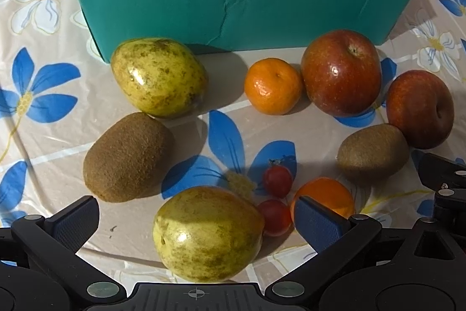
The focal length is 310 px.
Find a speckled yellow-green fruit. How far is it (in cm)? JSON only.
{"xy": [207, 233], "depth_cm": 15.7}
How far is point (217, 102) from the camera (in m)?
0.25
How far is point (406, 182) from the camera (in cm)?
21.9
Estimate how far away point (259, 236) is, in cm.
17.2
